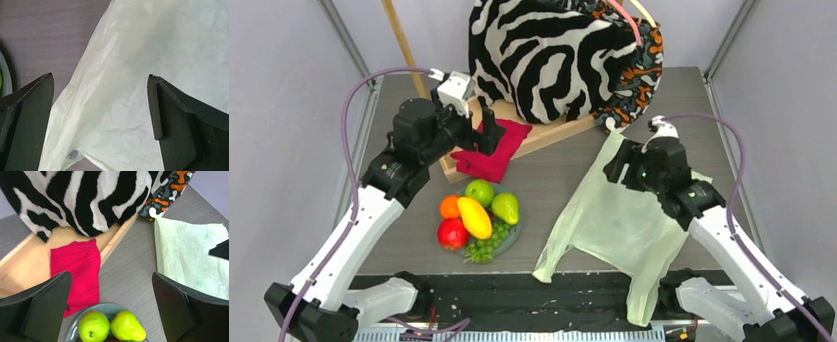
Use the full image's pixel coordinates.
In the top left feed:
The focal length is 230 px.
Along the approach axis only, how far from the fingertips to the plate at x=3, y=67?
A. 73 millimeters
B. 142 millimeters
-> B
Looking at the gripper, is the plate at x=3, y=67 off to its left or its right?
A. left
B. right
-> A
